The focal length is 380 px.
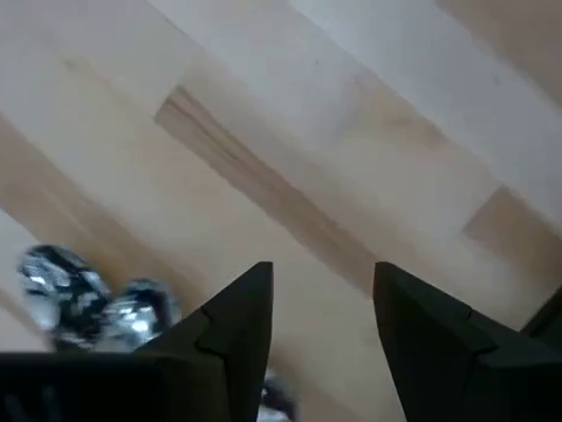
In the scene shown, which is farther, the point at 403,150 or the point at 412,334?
the point at 403,150

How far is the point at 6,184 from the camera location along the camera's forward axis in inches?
8.07

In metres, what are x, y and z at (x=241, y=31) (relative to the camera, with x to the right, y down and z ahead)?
(-0.019, -0.089, 0.189)

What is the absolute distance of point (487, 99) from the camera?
0.602ft

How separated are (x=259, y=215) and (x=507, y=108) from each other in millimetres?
134

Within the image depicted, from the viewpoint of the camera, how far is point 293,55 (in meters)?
0.188

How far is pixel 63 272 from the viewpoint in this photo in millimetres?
187

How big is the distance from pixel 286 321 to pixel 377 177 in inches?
3.51

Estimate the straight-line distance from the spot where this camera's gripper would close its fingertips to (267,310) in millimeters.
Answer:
27

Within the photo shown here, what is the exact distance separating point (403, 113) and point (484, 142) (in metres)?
0.043

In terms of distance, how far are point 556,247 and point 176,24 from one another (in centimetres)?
22.3

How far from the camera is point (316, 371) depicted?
0.203m

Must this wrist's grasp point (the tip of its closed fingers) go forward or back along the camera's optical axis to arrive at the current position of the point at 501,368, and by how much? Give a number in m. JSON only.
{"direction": "back", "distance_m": 0.056}

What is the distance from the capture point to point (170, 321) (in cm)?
19.1

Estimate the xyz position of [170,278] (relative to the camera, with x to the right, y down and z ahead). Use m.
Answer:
(-0.059, 0.036, 0.204)

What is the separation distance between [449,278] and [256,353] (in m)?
0.146

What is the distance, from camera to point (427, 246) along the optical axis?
7.57 inches

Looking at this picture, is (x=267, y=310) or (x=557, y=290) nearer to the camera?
(x=267, y=310)

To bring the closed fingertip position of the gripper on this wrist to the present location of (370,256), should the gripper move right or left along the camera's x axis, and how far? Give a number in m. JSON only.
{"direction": "right", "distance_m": 0.033}

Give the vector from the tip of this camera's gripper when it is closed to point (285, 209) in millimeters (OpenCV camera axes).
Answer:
(-11, -20, 87)

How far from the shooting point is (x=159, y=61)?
193mm

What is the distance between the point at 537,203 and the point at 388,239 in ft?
0.253

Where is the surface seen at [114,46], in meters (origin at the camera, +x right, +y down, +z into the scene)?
(-0.085, -0.084, 0.194)

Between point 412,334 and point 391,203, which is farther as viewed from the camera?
point 391,203

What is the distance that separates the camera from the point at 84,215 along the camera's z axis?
20.4 centimetres
